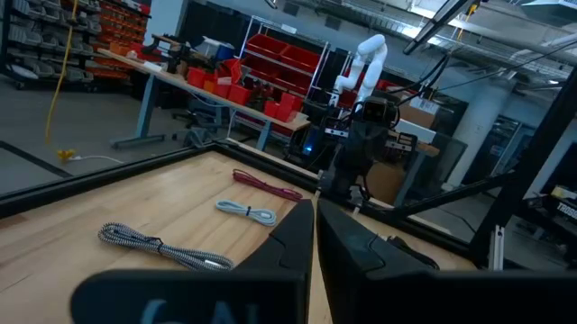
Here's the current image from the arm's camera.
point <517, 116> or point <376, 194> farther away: point <517, 116>
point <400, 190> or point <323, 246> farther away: point <400, 190>
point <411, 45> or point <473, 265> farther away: point <411, 45>
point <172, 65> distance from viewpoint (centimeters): 260
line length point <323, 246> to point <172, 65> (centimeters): 287
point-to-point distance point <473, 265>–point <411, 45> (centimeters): 464
